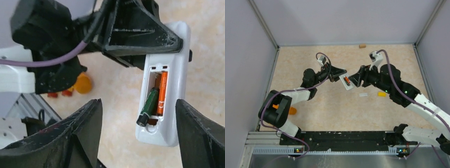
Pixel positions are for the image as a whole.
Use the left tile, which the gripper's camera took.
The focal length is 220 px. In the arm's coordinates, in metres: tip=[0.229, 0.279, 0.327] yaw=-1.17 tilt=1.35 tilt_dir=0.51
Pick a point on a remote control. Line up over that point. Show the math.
Remote control: at (170, 119)
Spot straight below the gripper: (169, 122)
Gap right in the image ≈ 0.000 m
Gap up in the image ≈ 0.003 m
Image right, in the arm's axes = (cos(yaw), sin(yaw)) = (cos(-1.17), sin(-1.17)) = (0.390, -0.921)
Image up, in the arm's axes = (-sin(yaw), cos(yaw)) = (0.921, 0.390)
Move = gap right × image right + gap up × image up = 0.000 × (0.390, -0.921) + 0.003 × (0.921, 0.390) = (0.003, 0.001) m
Target = tip + move = (0.229, 0.279) + (0.003, 0.001) = (0.232, 0.280) m
Distance to move = √(0.003² + 0.001²) = 0.003 m
Lined up before moving (within 0.02 m)? 0.003 < 0.02, so yes
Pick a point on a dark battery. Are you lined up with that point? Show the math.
Dark battery: at (147, 108)
Spot straight below the gripper: (169, 122)
Gap right in the image ≈ -0.021 m
Gap up in the image ≈ 0.015 m
Image right, in the arm's axes = (cos(yaw), sin(yaw)) = (cos(-1.17), sin(-1.17)) = (0.390, -0.921)
Image up, in the arm's axes = (-sin(yaw), cos(yaw)) = (0.921, 0.390)
Move = gap right × image right + gap up × image up = -0.021 × (0.390, -0.921) + 0.015 × (0.921, 0.390) = (0.006, 0.025) m
Target = tip + move = (0.229, 0.279) + (0.006, 0.025) = (0.235, 0.304) m
Distance to move = √(0.006² + 0.025²) = 0.026 m
Lined up (within 0.02 m)? 0.026 ≥ 0.02, so no
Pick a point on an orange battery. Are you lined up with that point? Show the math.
Orange battery: at (161, 93)
Spot straight below the gripper: (169, 122)
Gap right in the image ≈ -0.005 m
Gap up in the image ≈ 0.028 m
Image right, in the arm's axes = (cos(yaw), sin(yaw)) = (cos(-1.17), sin(-1.17)) = (0.390, -0.921)
Image up, in the arm's axes = (-sin(yaw), cos(yaw)) = (0.921, 0.390)
Move = gap right × image right + gap up × image up = -0.005 × (0.390, -0.921) + 0.028 × (0.921, 0.390) = (0.024, 0.016) m
Target = tip + move = (0.229, 0.279) + (0.024, 0.016) = (0.253, 0.295) m
Distance to move = √(0.024² + 0.016²) = 0.029 m
Lined up (within 0.02 m)? 0.029 ≥ 0.02, so no
